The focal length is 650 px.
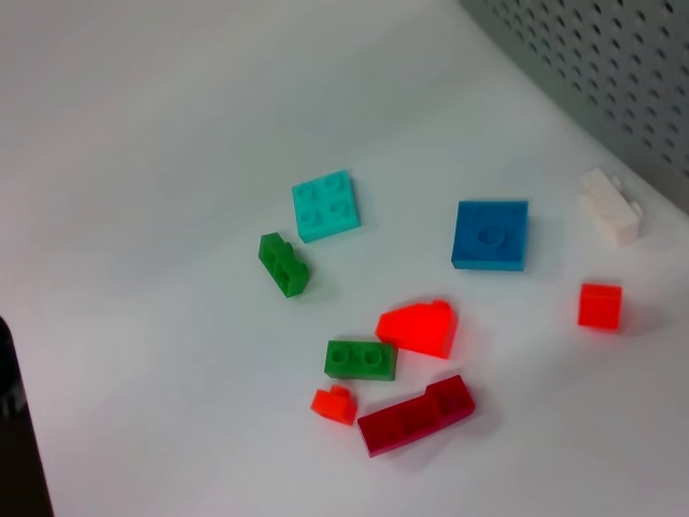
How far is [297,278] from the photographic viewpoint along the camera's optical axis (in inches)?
12.62

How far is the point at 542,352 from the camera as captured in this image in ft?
0.925

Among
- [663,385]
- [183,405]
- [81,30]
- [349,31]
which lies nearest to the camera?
[663,385]

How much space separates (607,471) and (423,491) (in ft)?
0.240

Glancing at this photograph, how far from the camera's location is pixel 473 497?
267 millimetres

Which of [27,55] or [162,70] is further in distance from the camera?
[27,55]

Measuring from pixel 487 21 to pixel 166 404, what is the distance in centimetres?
25.3

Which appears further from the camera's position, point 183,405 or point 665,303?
point 183,405

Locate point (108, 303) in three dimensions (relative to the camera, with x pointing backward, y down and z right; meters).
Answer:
(-0.370, 0.023, -0.137)

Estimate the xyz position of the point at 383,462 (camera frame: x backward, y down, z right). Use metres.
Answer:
(-0.284, 0.087, 0.014)

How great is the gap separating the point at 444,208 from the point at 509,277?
0.050 m

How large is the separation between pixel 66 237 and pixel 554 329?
291mm

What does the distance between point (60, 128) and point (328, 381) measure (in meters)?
0.274

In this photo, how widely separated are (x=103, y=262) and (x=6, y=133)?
154 millimetres

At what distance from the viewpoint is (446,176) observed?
1.093ft

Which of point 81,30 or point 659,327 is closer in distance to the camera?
point 659,327

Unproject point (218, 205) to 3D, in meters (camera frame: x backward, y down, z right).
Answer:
(-0.374, -0.032, -0.077)

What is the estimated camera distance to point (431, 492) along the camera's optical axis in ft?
0.895

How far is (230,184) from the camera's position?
37.7 centimetres

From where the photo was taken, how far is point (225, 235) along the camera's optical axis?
1.193 feet

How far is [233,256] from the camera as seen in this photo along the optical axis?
1.167 feet

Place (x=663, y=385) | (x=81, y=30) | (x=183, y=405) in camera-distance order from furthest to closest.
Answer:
(x=81, y=30), (x=183, y=405), (x=663, y=385)

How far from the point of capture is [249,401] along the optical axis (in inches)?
12.48
